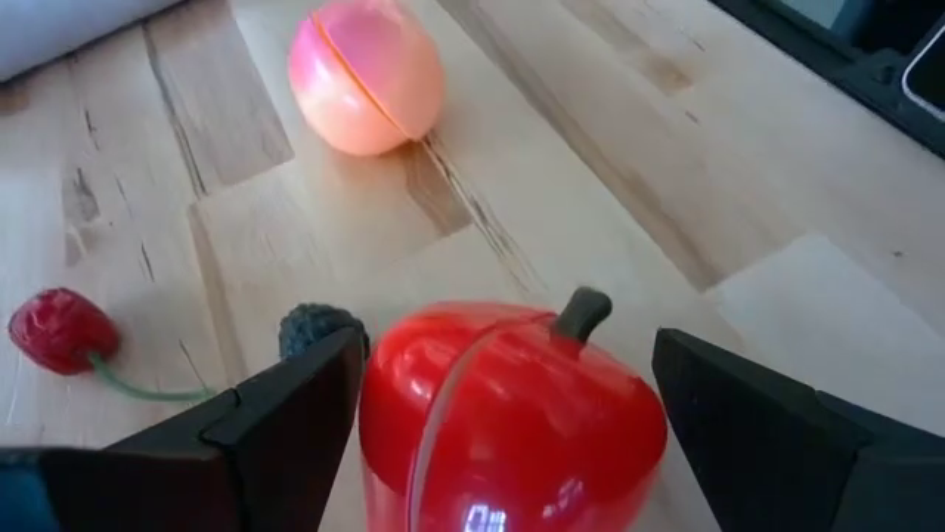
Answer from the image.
Operator: Depth reading at the cherry? I need it in centimeters.
Robot: ~13.3 centimeters
Operator: Depth reading at the red toy apple? I need it in centimeters.
Robot: ~7.6 centimeters
Operator: left/right distance from the fingertips to the red toy apple
I need it in centimeters.
Robot: left: 0.6 centimeters
Operator: What lateral correction lines the TCP up with the cherry? I need it in centimeters.
Robot: left: 13.0 centimeters
